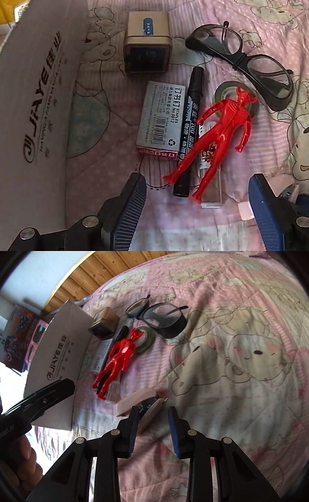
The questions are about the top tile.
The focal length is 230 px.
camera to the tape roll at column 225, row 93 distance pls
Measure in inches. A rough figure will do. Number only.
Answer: 9
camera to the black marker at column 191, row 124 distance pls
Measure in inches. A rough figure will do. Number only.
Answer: 8
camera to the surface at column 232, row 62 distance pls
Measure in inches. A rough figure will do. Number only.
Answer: 9
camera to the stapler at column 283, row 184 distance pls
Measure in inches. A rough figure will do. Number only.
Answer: 7
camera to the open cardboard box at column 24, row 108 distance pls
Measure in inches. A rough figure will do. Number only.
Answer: 5
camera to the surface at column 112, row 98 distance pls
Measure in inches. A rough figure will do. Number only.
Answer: 9
